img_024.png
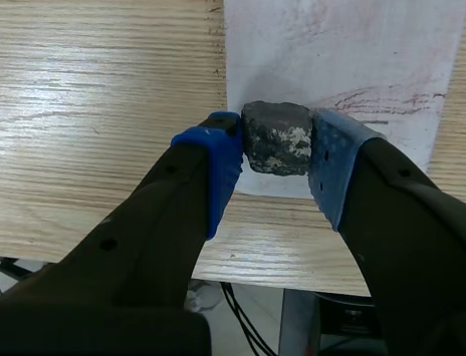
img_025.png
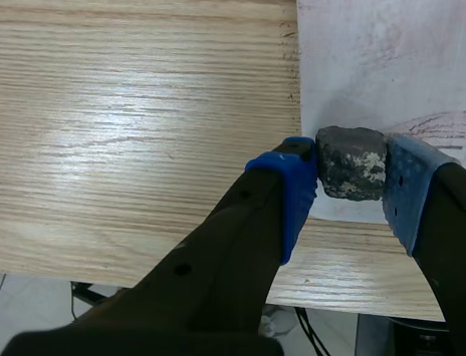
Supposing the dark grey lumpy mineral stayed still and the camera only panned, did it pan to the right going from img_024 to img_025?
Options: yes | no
no
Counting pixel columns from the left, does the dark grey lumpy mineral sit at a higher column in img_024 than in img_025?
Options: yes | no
no
